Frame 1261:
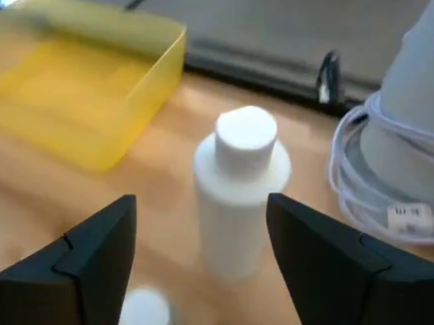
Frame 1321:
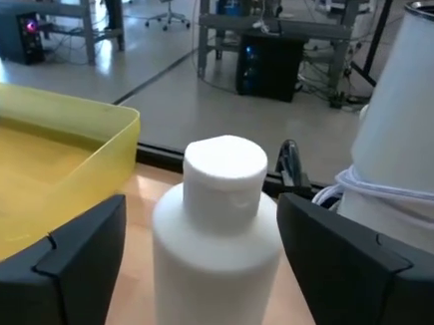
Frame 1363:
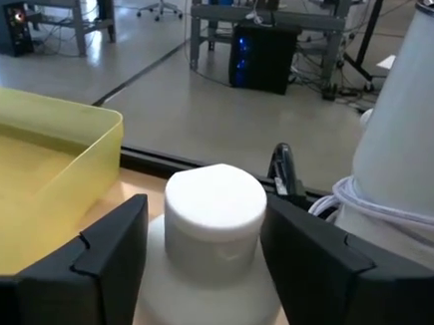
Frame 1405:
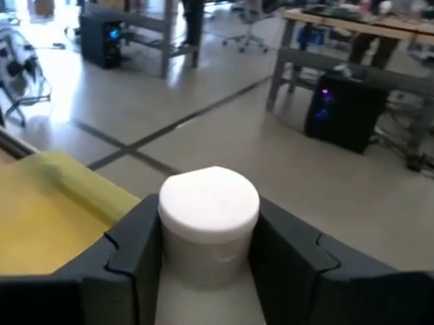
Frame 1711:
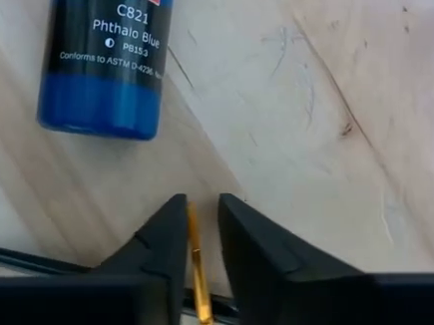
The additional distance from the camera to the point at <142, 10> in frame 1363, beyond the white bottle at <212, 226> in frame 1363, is 433.0 cm.
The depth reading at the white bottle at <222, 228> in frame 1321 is 10.5 cm.
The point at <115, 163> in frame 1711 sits 10.6 cm from the camera.
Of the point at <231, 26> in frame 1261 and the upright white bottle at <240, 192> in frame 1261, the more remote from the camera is the point at <231, 26> in frame 1261.
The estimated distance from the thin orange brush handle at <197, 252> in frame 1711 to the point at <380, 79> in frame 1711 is 8.2 cm.
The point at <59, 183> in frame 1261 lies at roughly 31.3 cm from the camera.
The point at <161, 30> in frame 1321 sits 423.2 cm from the camera.
